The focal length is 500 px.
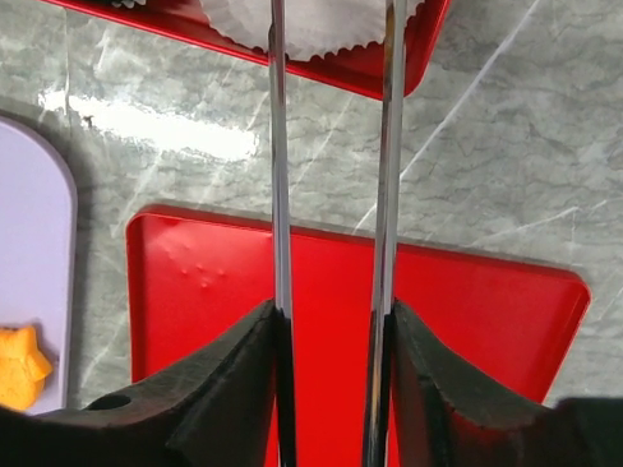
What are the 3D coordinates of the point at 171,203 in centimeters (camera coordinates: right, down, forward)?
(-7.1, -1.5, 26.4)

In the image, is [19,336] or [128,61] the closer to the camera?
[128,61]

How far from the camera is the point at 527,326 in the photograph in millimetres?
279

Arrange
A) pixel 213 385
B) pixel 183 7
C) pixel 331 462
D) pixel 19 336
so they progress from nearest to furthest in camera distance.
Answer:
1. pixel 213 385
2. pixel 183 7
3. pixel 19 336
4. pixel 331 462

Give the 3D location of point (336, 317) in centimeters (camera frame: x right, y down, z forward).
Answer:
(1.5, 4.8, 28.6)

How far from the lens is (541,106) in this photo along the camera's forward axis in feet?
0.745

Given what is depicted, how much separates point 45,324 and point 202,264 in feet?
0.343

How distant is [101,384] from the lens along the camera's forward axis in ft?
1.061

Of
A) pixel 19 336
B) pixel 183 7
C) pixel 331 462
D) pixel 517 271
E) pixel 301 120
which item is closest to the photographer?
pixel 183 7

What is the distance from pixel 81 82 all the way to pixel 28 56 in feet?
0.078

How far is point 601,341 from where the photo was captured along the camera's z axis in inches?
11.08

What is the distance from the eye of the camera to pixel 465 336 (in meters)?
0.285

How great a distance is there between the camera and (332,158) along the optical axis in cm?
24.7

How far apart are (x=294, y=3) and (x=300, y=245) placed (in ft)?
0.382

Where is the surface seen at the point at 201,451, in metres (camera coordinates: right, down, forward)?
(-0.017, 0.033, 0.076)

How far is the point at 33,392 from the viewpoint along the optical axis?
30.4 cm

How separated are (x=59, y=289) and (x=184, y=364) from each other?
0.735ft

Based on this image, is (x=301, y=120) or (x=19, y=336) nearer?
(x=301, y=120)

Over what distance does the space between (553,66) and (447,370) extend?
185mm

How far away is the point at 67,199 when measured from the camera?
263 mm

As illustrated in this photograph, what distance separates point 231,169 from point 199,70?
47mm

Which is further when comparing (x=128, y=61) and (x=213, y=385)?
(x=128, y=61)

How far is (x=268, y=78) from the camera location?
0.233m
